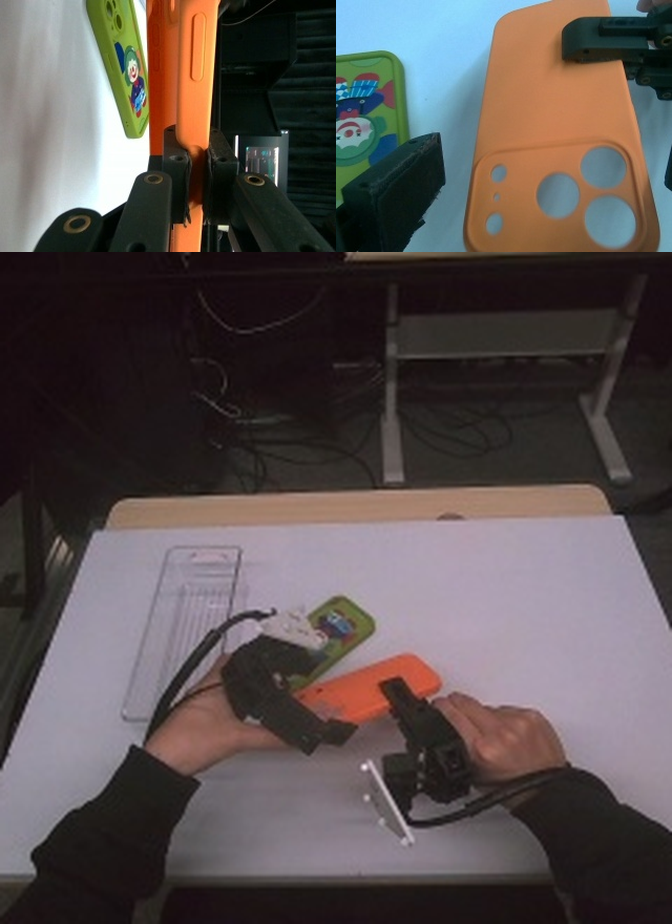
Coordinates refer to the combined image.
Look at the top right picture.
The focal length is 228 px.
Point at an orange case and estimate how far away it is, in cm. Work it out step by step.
Pixel: (553, 121)
Edge pixels: (479, 126), (637, 126)
Size in the image = 637 − 479 = 158 px
Physical size ≈ 8.2 cm
Distance = focal length × physical size / size in the image = 228 × 8.2 / 158 = 11.8 cm
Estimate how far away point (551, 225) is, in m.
0.10
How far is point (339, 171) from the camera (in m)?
0.15
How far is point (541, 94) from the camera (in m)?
0.13
